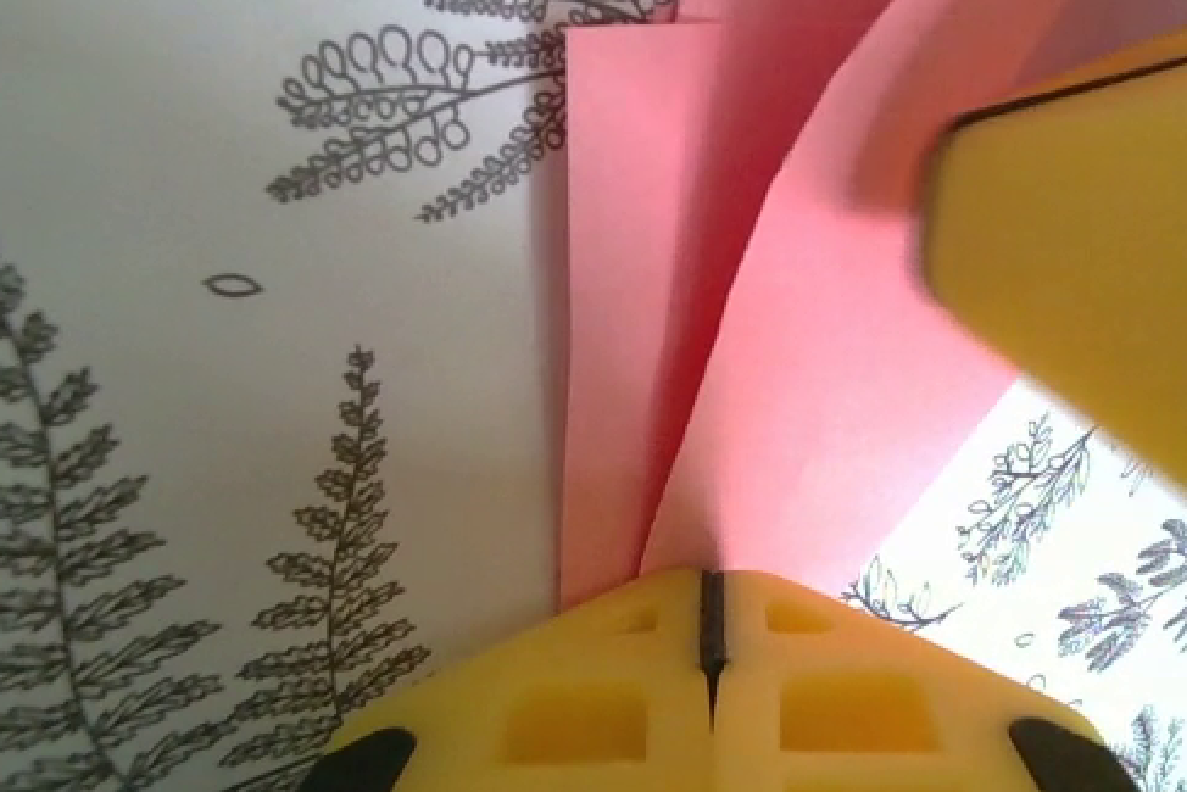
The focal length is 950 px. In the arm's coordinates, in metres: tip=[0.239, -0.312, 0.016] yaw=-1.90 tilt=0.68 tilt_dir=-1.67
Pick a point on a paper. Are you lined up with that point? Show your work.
Paper: at (881, 1)
Going straight down, the gripper lands at: (695, 604)
Gap right in the image ≈ 0.021 m
Gap up in the image ≈ 0.058 m
Image right, in the arm's axes = (cos(yaw), sin(yaw)) = (cos(-1.90), sin(-1.90)) = (-0.323, -0.946)
Image up, in the arm's axes = (-sin(yaw), cos(yaw)) = (0.946, -0.323)
Move = gap right × image right + gap up × image up = 0.021 × (-0.323, -0.946) + 0.058 × (0.946, -0.323) = (0.048, -0.039) m
Goal = tip + move = (0.239, -0.312) + (0.048, -0.039) = (0.287, -0.351) m
Length of the move = √(0.048² + (-0.039)²) = 0.062 m
Lined up (within 0.02 m)? 0.062 ≥ 0.02, so no
